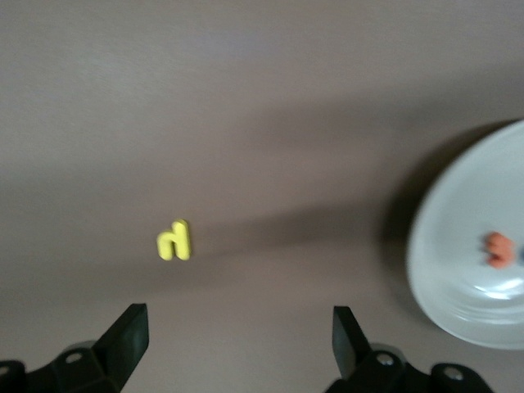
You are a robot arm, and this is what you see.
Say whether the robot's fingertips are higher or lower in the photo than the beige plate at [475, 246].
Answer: lower
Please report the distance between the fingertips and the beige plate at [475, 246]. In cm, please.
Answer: 21.2
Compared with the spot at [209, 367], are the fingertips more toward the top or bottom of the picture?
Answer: top
